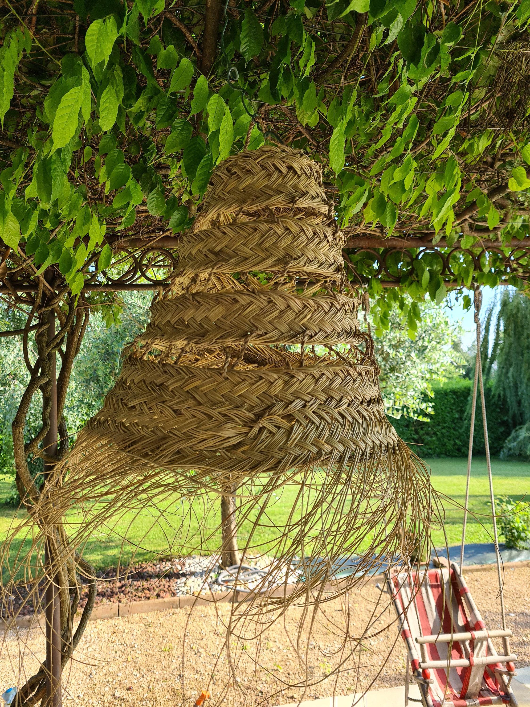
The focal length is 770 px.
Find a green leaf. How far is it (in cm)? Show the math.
Position in the image: (67, 117)
Edge pixels: (56, 149), (77, 86)
Size in the image = √((77 - 56)² + (149 - 86)²) = 66 px
True size ≈ 9.3 cm
Depth = focal length × true size / size in the image = 770 × 9.3 / 66 = 108.5 cm
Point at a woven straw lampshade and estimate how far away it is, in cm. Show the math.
Position in the image: (257, 368)
Edge pixels: (225, 160), (292, 552)
Size in the image = √((292 - 225)² + (552 - 160)²) = 398 px
True size ≈ 56.8 cm
Depth = focal length × true size / size in the image = 770 × 56.8 / 398 = 109.9 cm
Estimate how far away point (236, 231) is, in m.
1.14
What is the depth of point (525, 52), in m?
1.53
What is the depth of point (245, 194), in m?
1.17
